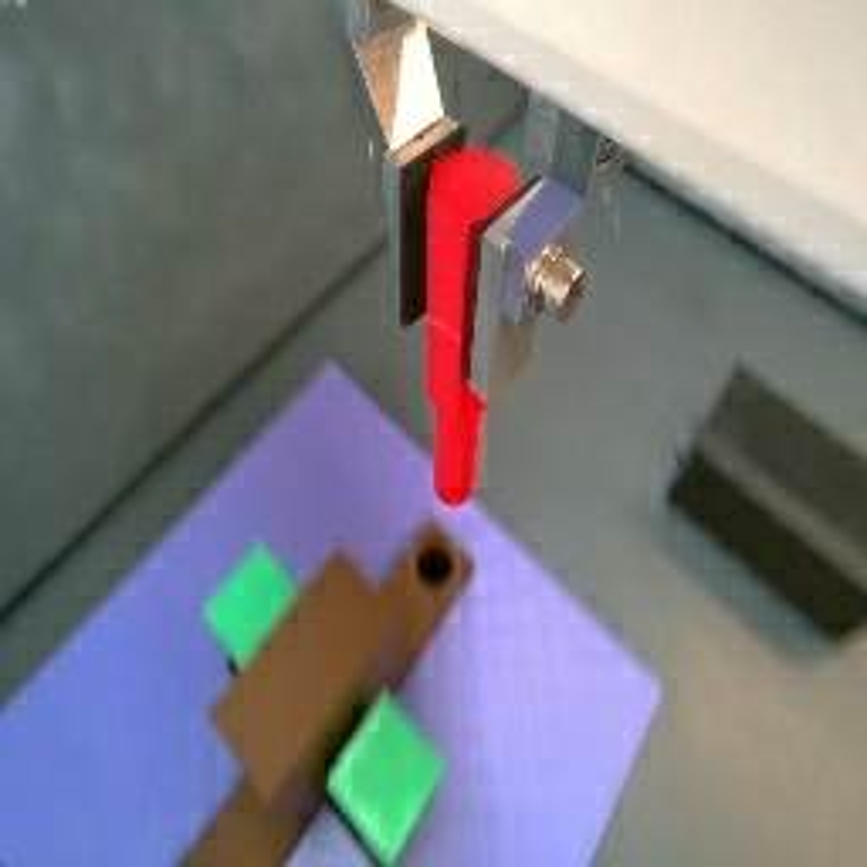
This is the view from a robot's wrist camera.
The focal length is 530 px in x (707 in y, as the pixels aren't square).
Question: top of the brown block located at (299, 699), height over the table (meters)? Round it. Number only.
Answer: 0.13

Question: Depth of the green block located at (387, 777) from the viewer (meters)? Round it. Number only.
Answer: 0.19

